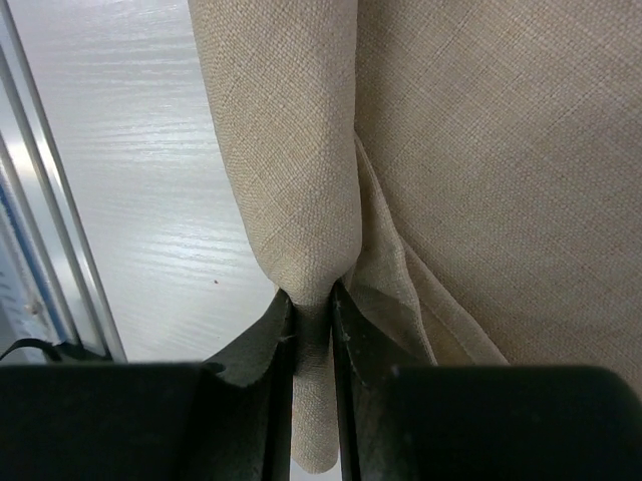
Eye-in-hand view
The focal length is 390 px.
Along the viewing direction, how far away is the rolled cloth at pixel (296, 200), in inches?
The camera is 4.3 in from the rolled cloth at pixel (296, 200).
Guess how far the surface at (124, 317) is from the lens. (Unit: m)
Its depth is about 0.232 m.
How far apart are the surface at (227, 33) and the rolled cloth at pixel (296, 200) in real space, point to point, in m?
Somewhere around 0.046 m.
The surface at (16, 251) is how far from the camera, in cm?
25.3 cm from the camera.
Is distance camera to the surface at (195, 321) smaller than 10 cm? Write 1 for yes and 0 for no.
0
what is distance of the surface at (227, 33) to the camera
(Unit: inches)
Approximately 3.9 in.
